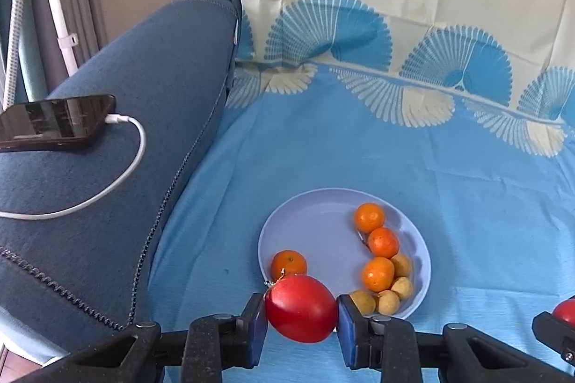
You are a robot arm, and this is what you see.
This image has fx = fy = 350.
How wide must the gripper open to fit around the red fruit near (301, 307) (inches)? 1.2 in
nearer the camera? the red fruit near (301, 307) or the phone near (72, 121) The red fruit
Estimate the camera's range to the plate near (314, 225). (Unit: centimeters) 41.8 cm
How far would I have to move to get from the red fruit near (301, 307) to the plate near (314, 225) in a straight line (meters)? 0.286 m
